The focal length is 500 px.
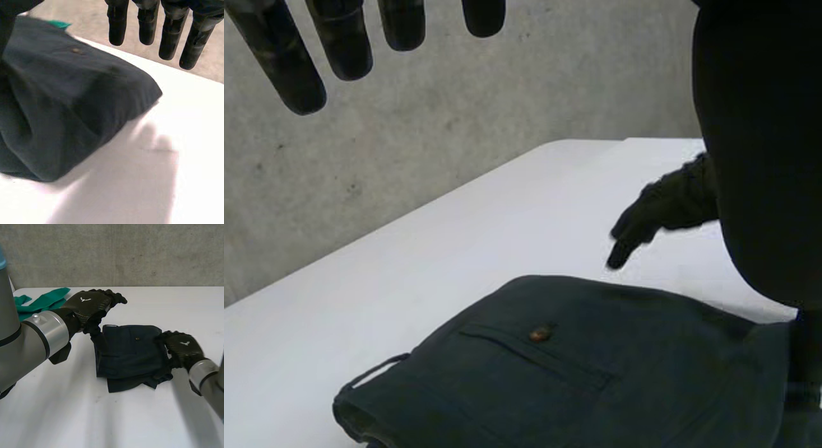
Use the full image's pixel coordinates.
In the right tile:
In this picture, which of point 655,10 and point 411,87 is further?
point 655,10

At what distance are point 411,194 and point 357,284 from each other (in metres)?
0.246

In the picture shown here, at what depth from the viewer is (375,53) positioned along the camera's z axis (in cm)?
73.0

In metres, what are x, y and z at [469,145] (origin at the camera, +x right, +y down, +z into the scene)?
(-0.095, -0.139, 0.882)

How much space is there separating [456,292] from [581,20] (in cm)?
74.6

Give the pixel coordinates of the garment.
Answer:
(574, 423)

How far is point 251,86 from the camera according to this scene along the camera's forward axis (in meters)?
0.617

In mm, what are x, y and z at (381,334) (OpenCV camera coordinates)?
(-138, 107, 481)

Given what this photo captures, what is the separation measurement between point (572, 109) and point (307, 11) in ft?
1.880

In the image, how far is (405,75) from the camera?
0.773 metres

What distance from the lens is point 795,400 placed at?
0.919 feet

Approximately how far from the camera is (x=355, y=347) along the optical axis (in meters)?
0.469

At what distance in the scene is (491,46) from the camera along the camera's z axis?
88.5 cm

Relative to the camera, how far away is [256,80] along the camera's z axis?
621mm

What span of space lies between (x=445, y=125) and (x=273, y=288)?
0.375 meters

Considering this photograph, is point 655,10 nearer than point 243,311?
No

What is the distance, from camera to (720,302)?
417 millimetres

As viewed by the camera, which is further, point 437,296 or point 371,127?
point 371,127
